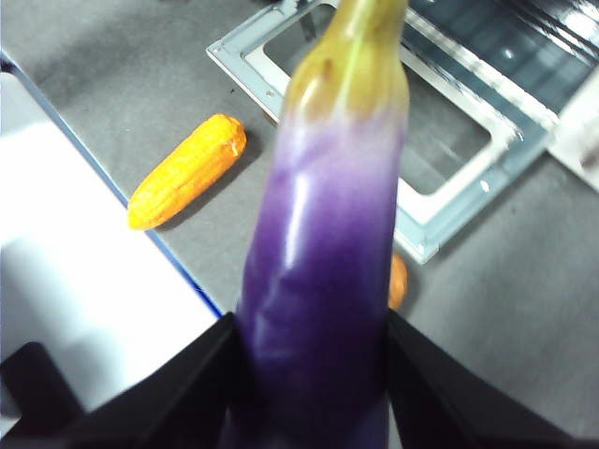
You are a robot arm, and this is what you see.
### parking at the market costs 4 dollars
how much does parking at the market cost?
4 dollars

### So how far away from us is the eggplant at (323, 242) in this picture? Roughly is fine. Tell me briefly.
96 mm, roughly.

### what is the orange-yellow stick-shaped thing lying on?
the grey surface

### How far back from the lens is the spot at pixel (181, 174)? Roughly is fine. Tell me briefly.
That's 375 mm.

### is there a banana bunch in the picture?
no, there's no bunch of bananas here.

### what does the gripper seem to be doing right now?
holding or grasping a purple vegetable

### What's the 3D distance the eggplant at (323, 242) to the spot at pixel (94, 228)? Roughly is fine. Tell me briefly.
Roughly 370 mm.

